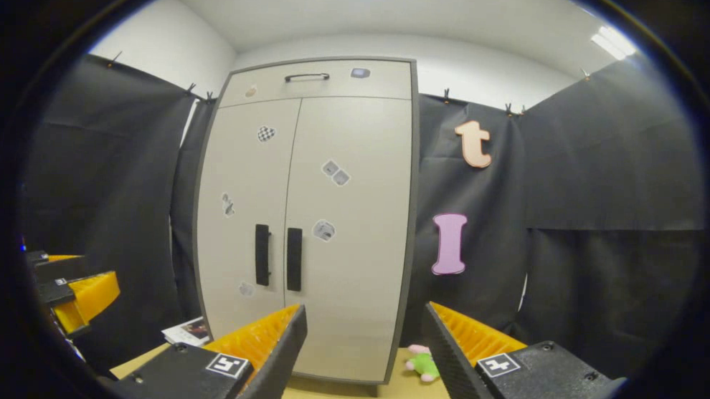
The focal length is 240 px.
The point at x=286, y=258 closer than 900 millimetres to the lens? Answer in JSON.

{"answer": true}

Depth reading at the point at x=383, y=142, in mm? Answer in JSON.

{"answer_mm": 475}

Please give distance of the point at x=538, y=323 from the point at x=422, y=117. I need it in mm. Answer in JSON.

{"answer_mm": 1357}

